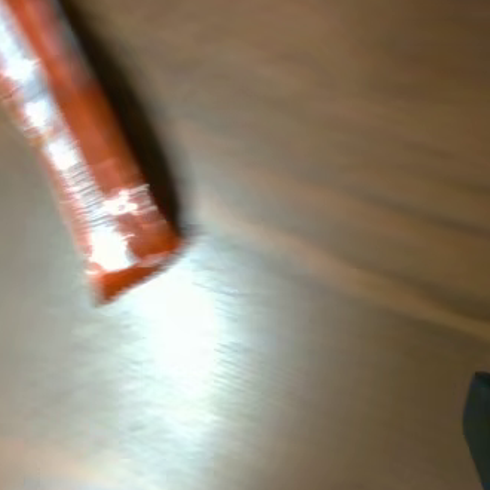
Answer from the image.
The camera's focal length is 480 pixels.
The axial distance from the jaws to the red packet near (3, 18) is 6.4 inches.
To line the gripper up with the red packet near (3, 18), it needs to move 3.6 inches left.
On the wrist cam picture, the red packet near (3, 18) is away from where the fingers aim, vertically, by 3.0 inches up.
